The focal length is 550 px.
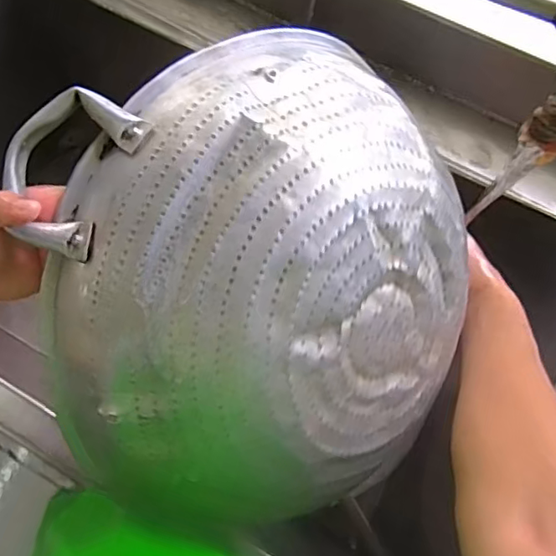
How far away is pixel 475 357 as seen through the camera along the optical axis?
21.09 inches

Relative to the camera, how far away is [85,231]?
0.379 m

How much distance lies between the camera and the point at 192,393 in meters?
0.372

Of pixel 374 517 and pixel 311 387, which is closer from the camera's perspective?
pixel 311 387

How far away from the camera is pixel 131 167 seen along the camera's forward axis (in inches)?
14.83

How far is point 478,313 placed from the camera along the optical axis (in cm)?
56.1

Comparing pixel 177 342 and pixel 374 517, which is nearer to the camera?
pixel 177 342

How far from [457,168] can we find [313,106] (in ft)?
0.985

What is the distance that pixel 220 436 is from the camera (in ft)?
1.264

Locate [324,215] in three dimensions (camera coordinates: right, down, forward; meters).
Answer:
(0.030, -0.042, 0.374)

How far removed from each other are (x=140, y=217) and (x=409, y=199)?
19.7 cm

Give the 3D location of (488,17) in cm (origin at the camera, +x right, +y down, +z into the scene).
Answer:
(21.7, -27.1, 58.6)

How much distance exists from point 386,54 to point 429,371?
53.2 cm

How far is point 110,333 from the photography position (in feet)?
1.213

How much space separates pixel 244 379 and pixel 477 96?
61.3 centimetres

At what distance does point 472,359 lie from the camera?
0.535 m

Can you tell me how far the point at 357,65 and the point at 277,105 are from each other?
112mm

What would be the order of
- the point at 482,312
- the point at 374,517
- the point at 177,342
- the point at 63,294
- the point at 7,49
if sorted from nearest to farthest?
the point at 177,342
the point at 63,294
the point at 482,312
the point at 7,49
the point at 374,517

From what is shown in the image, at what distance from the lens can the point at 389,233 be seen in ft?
1.345

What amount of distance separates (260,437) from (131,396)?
0.306ft

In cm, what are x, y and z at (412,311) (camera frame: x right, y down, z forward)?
(10.3, 2.6, 44.8)

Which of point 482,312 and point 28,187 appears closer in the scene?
point 28,187

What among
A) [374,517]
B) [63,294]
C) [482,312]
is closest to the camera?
[63,294]
